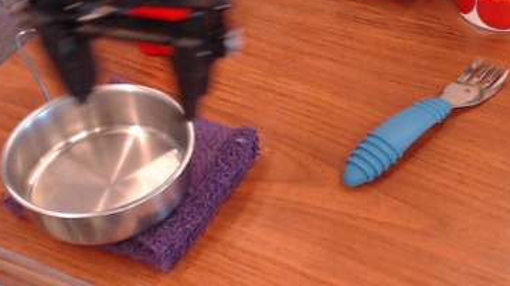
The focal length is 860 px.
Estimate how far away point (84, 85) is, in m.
0.42
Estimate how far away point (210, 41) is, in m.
0.38
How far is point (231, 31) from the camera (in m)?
0.38
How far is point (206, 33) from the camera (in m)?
0.38
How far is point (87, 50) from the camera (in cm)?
41.6
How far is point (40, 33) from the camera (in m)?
0.39
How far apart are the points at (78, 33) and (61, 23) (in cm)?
1.1
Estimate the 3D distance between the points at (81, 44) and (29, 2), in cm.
3.1
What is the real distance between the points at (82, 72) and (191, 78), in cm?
6.3
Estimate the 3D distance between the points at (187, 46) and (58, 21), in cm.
6.3
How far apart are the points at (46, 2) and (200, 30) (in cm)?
7.4
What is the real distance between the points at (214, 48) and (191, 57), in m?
0.01
